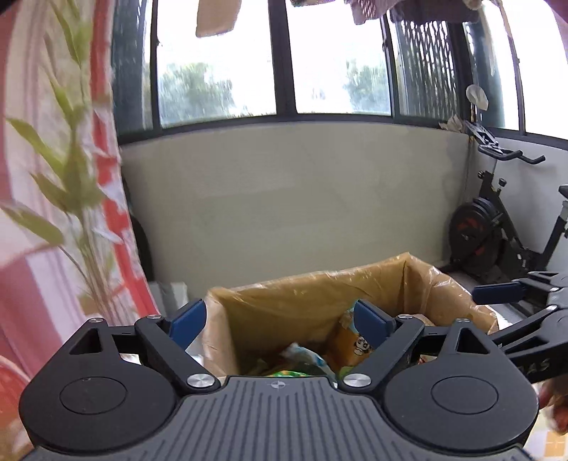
<question>Does point [460, 338] or point [427, 253] sit farther from the camera?</question>
<answer>point [427, 253]</answer>
<question>Looking at this photo, what's the depth of the exercise bike? [meters] Round it.</question>
<answer>approximately 1.1 metres</answer>
<question>Say the depth of point [416, 155]. [meters] Round it.</question>
<answer>approximately 1.5 metres</answer>
